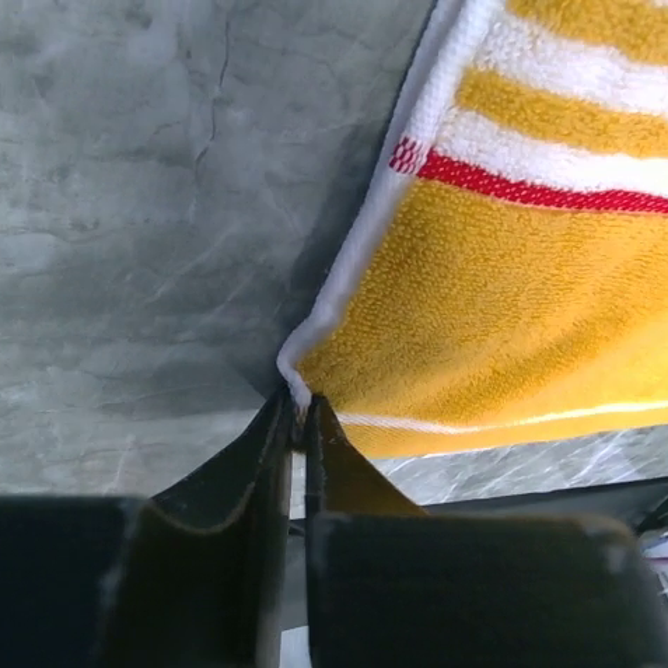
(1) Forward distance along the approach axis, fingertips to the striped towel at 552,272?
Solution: 15 mm
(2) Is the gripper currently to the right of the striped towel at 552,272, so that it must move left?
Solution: no
